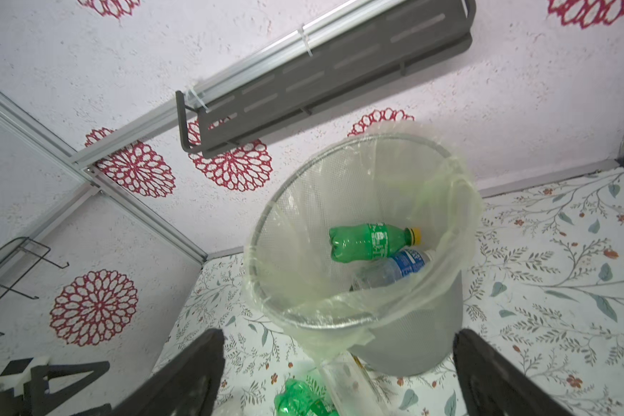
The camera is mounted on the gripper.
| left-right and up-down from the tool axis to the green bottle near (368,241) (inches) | right: 2.0 and down: 5.7 |
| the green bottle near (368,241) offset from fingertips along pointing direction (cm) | 27.8 |
